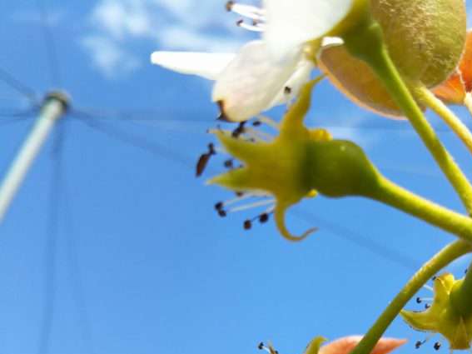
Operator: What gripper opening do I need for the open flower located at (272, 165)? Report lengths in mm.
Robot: 18 mm
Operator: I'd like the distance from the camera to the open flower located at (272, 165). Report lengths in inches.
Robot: 4.5 in
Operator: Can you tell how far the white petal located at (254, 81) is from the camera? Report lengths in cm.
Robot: 11.5 cm
